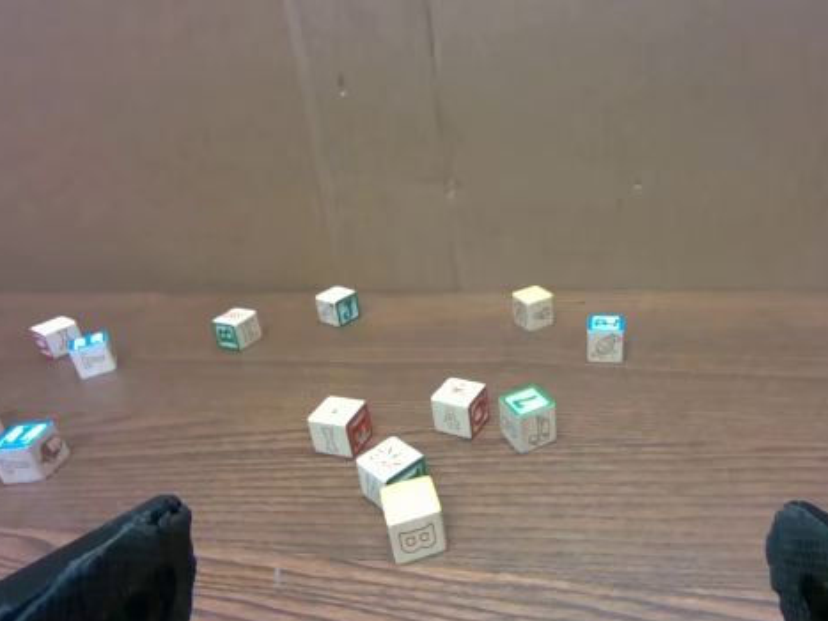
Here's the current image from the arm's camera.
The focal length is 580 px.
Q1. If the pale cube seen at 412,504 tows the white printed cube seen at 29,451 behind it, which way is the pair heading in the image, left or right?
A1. Right.

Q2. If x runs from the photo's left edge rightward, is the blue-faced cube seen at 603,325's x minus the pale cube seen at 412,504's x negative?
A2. No.

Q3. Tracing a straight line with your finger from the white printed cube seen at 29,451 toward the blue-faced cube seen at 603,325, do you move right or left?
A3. Right.

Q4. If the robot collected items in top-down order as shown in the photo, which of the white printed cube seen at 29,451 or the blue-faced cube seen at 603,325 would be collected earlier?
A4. The blue-faced cube.

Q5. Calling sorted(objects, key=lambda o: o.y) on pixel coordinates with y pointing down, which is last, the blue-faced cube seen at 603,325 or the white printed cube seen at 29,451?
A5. The white printed cube.

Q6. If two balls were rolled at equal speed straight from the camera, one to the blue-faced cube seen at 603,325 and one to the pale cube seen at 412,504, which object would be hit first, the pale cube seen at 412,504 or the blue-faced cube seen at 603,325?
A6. The pale cube.

